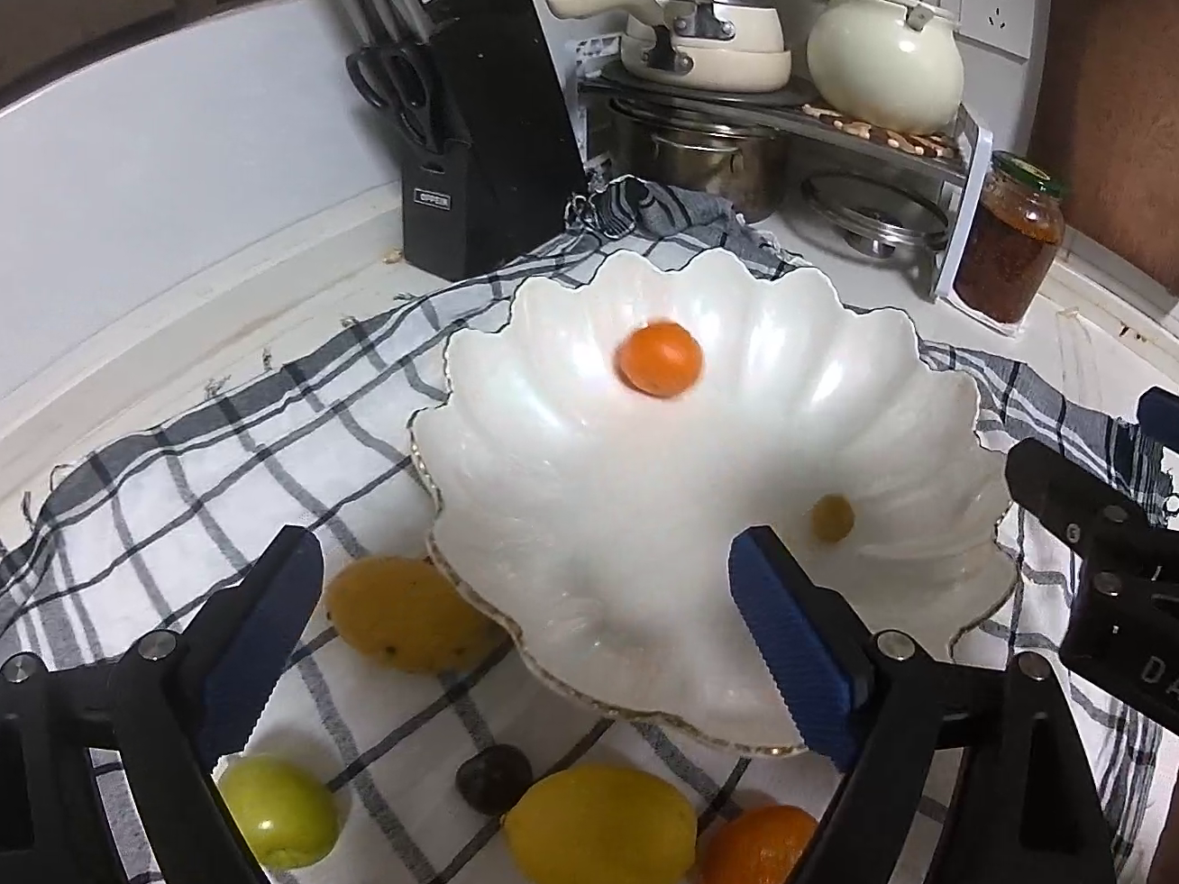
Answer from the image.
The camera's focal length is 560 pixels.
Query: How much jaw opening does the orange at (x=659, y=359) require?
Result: 4.4 centimeters
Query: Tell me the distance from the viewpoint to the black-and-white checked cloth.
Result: 27.5 centimeters
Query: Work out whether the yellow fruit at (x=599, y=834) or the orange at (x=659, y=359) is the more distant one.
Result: the orange
